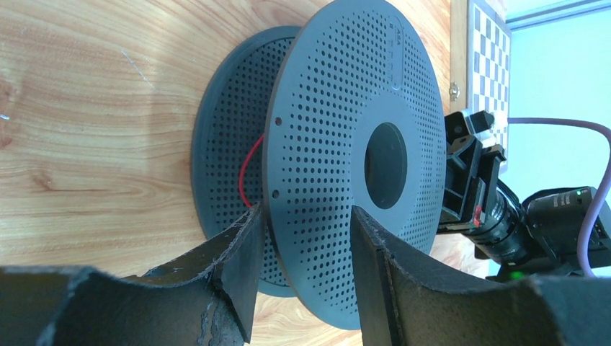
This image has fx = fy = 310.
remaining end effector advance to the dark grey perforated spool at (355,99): 61 mm.
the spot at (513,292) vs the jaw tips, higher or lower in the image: Lower.
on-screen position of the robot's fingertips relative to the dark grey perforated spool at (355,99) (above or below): Below.
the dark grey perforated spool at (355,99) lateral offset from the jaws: Right 26 mm.
